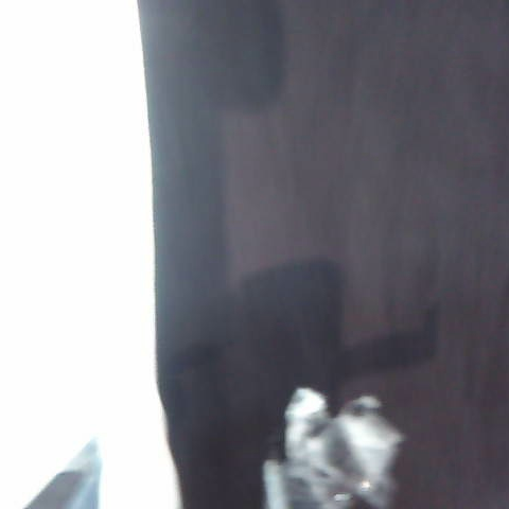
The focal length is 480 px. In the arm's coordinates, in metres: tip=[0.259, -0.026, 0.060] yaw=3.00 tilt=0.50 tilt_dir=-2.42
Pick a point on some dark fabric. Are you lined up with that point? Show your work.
Dark fabric: pixel (358, 172)
Going straight down, the gripper lands at: (157, 383)
Gap right in the image ≈ 0.059 m
Gap up in the image ≈ 0.056 m
Image right, in the arm's axes = (cos(yaw), sin(yaw)) = (cos(3.00), sin(3.00)) = (-0.990, 0.141)
Image up, in the arm's axes = (-sin(yaw), cos(yaw)) = (-0.141, -0.990)
Move = gap right · image right + gap up · image up = 0.059 · (-0.990, 0.141) + 0.056 · (-0.141, -0.990) = (-0.066, -0.047) m
Target = tip + move = (0.259, -0.026) + (-0.066, -0.047) = (0.193, -0.073) m
Distance to move = √((-0.066)² + (-0.047)²) = 0.081 m
Lined up (within 0.02 m)? 0.081 ≥ 0.02, so no
